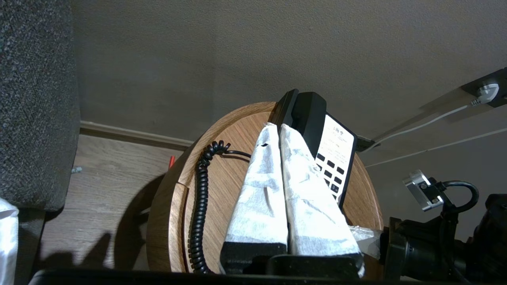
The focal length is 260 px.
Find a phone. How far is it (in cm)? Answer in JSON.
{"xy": [300, 112], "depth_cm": 37.8}
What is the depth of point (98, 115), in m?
0.703
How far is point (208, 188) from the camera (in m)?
0.336
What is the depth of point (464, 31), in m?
0.424
